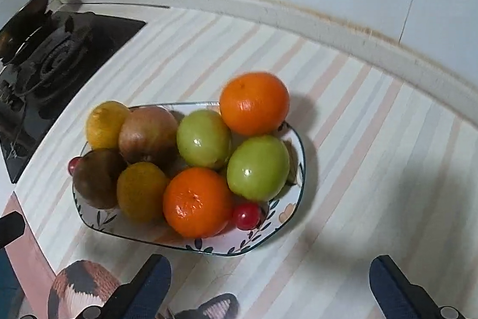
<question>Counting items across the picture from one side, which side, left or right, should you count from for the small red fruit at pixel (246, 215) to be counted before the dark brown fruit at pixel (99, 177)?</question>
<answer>Right</answer>
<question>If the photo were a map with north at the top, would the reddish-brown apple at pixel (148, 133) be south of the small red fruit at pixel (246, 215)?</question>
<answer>No</answer>
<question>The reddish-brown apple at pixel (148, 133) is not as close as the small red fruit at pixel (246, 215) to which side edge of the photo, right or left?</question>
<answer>Right</answer>
